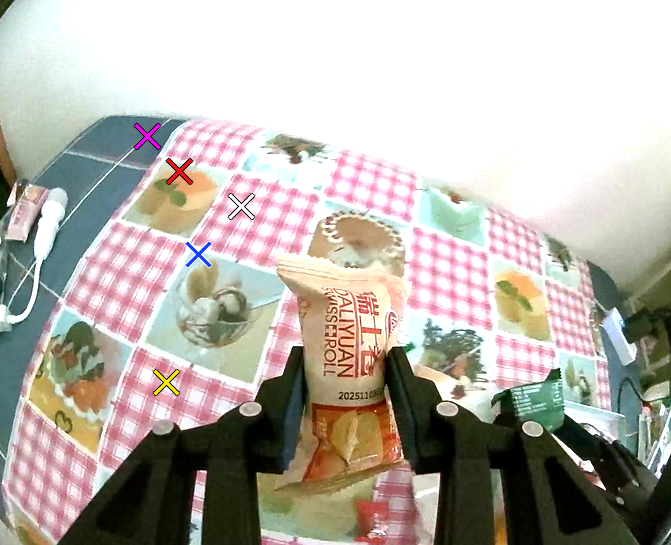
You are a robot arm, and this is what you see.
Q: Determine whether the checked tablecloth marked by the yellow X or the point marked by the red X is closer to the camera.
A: the checked tablecloth marked by the yellow X
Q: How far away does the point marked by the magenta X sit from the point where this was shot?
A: 0.390 meters
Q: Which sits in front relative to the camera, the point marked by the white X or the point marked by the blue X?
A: the point marked by the blue X
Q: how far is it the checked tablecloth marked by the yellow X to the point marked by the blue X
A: 0.140 meters
